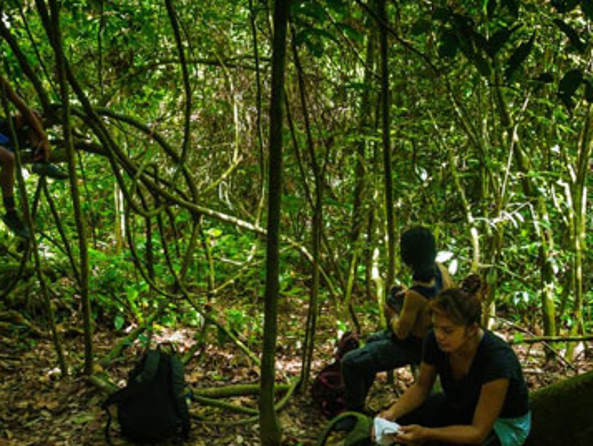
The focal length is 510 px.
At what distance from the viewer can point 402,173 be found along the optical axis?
5224 mm

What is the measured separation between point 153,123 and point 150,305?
259 cm

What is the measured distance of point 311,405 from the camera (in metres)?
3.75

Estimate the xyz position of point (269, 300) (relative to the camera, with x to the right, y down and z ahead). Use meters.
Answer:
(-0.14, 0.40, 2.62)

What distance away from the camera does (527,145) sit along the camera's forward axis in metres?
5.16

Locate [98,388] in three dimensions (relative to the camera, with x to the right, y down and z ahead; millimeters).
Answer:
(-1464, 1222, 3675)

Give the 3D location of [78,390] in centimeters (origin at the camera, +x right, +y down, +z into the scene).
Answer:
(-163, 125, 372)

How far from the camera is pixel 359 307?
212 inches

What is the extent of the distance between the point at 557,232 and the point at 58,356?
485 centimetres

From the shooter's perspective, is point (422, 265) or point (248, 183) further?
point (248, 183)

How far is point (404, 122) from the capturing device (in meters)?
4.57

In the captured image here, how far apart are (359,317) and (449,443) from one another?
340 cm

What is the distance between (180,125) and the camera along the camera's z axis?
6.72 m

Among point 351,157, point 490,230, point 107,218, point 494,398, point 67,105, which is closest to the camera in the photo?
point 494,398

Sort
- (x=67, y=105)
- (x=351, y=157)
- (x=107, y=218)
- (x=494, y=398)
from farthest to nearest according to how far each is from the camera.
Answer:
(x=107, y=218), (x=351, y=157), (x=67, y=105), (x=494, y=398)

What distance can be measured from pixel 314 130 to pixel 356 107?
55 cm

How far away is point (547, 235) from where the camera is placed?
4.83 meters

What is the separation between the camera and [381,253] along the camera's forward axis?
17.5 feet

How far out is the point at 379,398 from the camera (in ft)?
13.0

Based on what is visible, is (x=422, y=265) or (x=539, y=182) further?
(x=539, y=182)

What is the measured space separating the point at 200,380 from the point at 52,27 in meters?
2.82

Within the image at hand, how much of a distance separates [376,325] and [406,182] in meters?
1.53

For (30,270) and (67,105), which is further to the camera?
(30,270)
